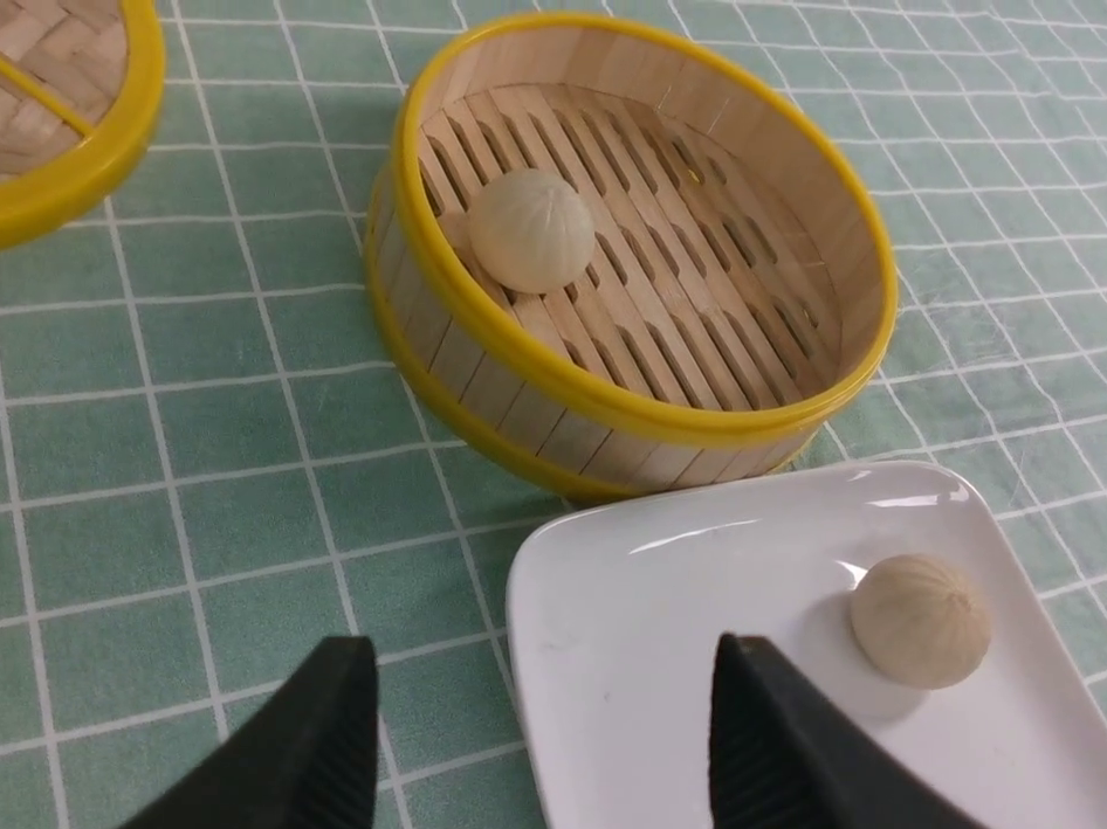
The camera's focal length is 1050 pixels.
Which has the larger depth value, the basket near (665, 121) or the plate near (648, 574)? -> basket
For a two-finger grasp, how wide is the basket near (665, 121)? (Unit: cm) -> 20.6
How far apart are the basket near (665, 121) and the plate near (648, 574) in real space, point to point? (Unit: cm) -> 23.9
